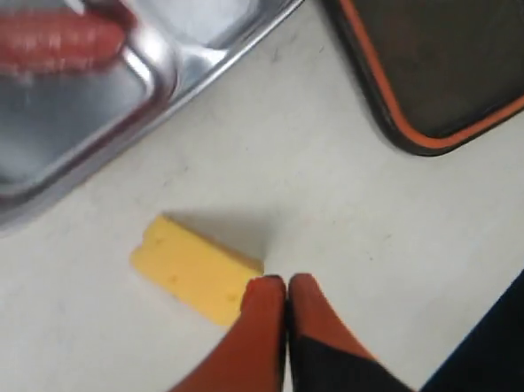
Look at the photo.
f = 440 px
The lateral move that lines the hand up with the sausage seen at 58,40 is 105 millimetres left.
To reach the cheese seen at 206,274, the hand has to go left.
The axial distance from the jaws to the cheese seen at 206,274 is 89 millimetres.
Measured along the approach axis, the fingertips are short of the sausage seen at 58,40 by 113 millimetres.
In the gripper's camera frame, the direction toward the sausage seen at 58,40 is up.
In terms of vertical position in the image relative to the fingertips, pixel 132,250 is further up.
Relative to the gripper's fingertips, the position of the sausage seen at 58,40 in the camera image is higher.
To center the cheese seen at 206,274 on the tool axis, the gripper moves 40 millimetres left and 43 millimetres down.
